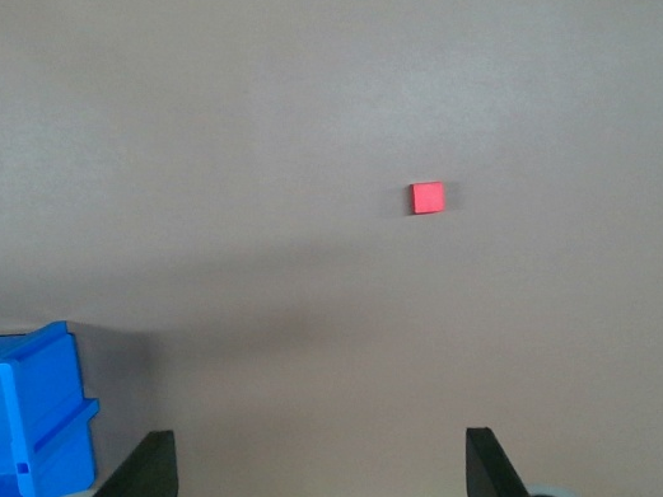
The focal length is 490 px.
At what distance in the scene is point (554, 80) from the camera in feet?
1.94

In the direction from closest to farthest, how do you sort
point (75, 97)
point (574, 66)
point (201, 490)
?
point (574, 66) → point (75, 97) → point (201, 490)

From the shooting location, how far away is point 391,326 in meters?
0.66

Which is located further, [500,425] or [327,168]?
[500,425]

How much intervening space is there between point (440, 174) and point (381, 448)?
38.9cm

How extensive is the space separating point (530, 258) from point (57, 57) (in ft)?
2.13

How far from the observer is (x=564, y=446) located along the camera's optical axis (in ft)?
2.21

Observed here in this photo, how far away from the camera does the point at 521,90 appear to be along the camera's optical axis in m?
0.60

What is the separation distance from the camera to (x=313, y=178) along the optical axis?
63.1cm

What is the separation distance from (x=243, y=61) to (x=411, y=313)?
0.38 metres

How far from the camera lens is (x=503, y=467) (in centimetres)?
11.9

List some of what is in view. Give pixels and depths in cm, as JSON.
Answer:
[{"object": "red cube", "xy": [426, 197], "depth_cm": 59.8}]

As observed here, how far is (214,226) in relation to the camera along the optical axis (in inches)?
25.58

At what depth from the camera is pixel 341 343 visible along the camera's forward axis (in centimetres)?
66.7

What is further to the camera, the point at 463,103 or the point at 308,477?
the point at 308,477

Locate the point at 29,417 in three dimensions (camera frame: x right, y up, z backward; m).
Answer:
(-0.339, -0.191, -0.561)

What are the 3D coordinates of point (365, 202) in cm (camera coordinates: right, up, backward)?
(4.4, 5.9, -63.3)

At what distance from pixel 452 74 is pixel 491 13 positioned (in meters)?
0.08
